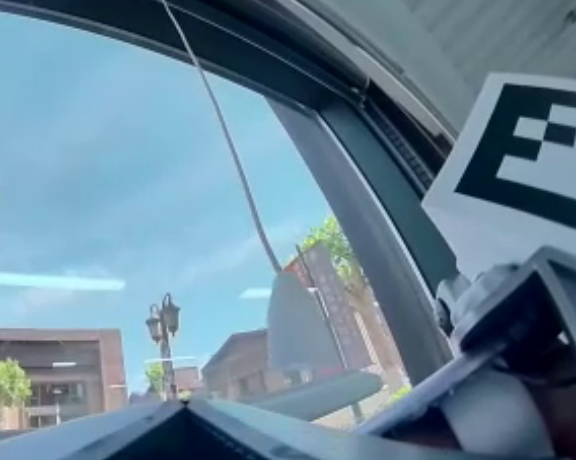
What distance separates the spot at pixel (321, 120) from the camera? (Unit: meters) 0.611 meters
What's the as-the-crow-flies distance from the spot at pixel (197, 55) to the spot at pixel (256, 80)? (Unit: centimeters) 11.2 centimeters
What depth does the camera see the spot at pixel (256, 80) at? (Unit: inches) 19.6 inches
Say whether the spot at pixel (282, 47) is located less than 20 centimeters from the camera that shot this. no
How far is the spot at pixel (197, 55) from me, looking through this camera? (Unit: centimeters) 41.7 centimeters
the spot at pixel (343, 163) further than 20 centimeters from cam yes
